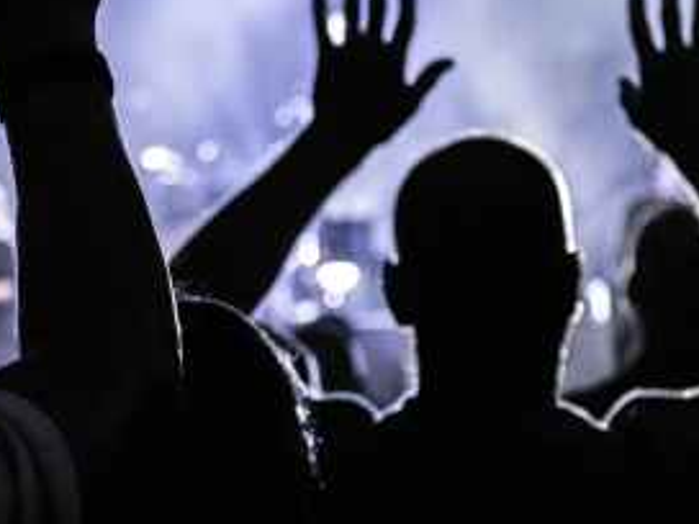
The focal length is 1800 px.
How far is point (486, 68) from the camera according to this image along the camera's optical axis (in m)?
16.3

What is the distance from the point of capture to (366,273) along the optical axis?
1406 cm

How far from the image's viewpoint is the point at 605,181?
15844 mm

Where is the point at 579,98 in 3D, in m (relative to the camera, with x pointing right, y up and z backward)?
(2.05, 1.45, -15.96)

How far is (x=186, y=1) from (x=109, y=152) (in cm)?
1628

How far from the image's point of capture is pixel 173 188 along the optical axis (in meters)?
15.2

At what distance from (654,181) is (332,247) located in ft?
8.31

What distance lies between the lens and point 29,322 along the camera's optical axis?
128 centimetres

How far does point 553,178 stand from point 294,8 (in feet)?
48.8

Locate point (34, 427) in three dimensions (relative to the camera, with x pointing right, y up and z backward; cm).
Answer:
(-21, -11, -119)

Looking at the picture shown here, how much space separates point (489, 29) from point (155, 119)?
3.46m

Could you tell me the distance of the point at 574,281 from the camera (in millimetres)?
2211

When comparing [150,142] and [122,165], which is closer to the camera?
[122,165]

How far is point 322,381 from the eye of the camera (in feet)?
13.2

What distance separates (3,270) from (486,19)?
5641mm

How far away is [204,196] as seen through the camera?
1518 centimetres

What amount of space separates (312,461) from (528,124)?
579 inches

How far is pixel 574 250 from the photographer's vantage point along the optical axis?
2.24 m

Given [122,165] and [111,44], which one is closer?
[122,165]

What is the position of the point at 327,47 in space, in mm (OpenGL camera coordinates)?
(-33, 327, -2728)
